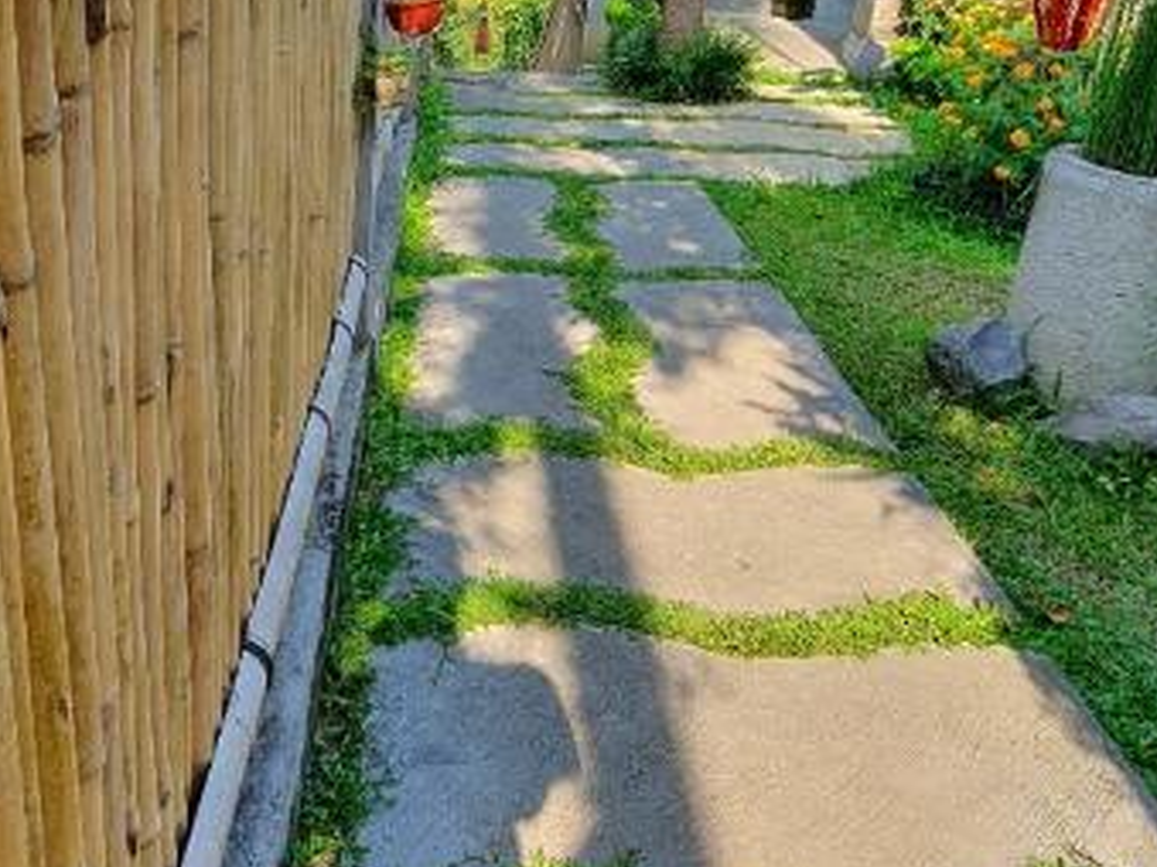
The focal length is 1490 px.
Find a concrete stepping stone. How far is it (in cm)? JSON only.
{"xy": [745, 766], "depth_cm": 188.1}
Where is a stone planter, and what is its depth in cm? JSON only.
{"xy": [1131, 274], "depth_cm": 269.1}
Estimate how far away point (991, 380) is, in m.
2.788
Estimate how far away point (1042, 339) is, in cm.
280.5
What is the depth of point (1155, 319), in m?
2.703
